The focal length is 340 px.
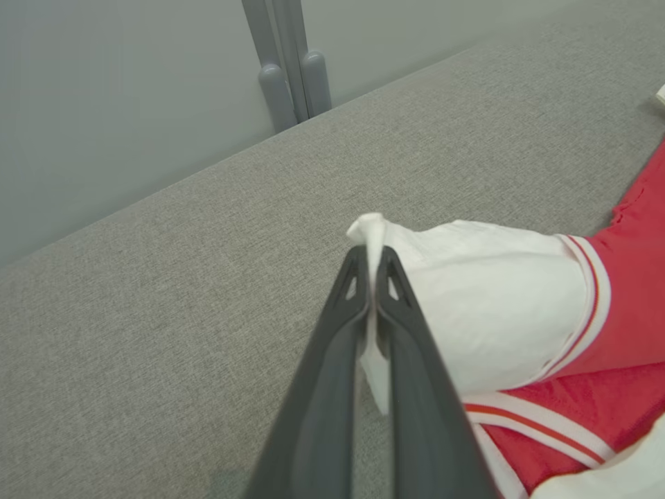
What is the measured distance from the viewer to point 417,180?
0.239 metres

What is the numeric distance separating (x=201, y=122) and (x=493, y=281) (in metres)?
0.544

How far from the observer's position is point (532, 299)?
12.4cm

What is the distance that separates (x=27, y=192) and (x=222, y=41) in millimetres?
346

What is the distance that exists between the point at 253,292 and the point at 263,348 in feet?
0.115

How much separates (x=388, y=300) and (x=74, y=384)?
0.681 ft

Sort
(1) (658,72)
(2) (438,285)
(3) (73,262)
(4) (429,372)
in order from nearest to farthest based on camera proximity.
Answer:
(4) (429,372) < (2) (438,285) < (3) (73,262) < (1) (658,72)

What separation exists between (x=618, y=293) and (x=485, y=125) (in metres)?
0.164

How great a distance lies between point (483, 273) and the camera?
0.121 meters

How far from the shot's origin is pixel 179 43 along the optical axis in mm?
440

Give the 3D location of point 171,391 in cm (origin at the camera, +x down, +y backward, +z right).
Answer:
(7.7, -19.0, -8.7)

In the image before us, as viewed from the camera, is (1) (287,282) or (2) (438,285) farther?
(1) (287,282)

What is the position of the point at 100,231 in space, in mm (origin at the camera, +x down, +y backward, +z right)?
(-14, -259, -171)

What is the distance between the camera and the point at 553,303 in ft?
0.417

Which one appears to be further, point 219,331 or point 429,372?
point 219,331

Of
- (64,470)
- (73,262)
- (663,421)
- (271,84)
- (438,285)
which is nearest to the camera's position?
(438,285)

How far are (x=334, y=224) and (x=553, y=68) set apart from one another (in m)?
0.268

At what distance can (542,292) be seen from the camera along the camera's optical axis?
0.414 feet

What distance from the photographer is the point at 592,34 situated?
0.322m

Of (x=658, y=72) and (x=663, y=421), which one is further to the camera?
(x=658, y=72)

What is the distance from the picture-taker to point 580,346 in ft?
0.449

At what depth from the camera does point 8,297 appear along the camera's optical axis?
9.37 inches

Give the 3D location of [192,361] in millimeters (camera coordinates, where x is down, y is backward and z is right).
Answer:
(63, -196, -78)
